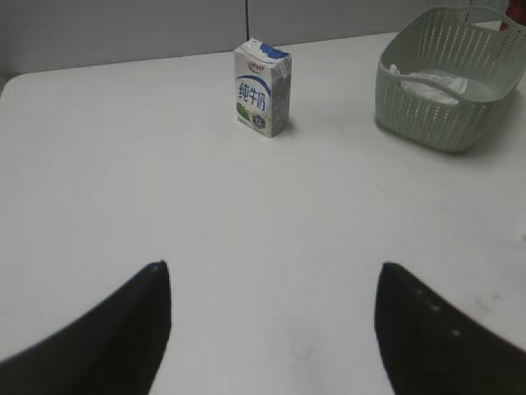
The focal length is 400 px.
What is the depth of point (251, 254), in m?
0.41
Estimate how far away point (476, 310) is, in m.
0.37
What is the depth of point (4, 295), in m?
0.38
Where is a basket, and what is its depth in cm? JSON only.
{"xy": [440, 43], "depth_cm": 58.8}
